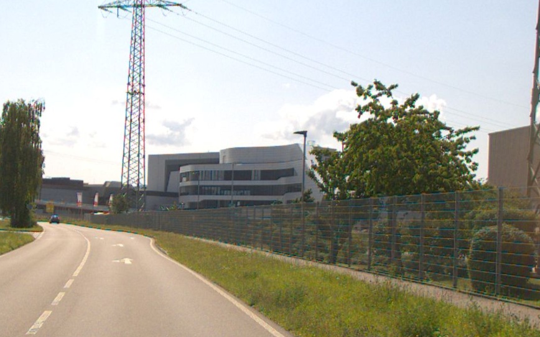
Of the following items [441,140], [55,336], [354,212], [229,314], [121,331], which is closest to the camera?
[55,336]

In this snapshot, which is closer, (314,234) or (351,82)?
(351,82)

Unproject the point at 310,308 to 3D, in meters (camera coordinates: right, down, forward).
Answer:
(0.65, 2.15, 16.20)

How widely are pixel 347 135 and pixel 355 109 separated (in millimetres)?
4858

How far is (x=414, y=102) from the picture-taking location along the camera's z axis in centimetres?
3740

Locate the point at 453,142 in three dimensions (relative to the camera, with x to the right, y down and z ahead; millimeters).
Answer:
(5795, -755, 32753)

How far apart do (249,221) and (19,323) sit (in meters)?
39.8

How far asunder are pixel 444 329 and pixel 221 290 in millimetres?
9400

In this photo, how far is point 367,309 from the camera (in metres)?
16.0

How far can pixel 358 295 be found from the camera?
1750 cm

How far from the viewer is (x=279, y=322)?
49.8ft

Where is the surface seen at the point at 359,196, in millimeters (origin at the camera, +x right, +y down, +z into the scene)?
(3197, 964, 36547)

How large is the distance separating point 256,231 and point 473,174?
66.1 ft

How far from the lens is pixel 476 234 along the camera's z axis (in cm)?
2181

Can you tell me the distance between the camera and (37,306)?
1737cm

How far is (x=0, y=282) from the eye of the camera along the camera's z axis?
23014 mm

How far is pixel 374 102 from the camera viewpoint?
109 feet

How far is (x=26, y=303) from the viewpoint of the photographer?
17838 millimetres

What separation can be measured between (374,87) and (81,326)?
83.2ft

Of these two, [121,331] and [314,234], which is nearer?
[121,331]

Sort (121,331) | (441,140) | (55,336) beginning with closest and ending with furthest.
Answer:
(55,336) < (121,331) < (441,140)

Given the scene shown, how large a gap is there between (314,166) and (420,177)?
816cm
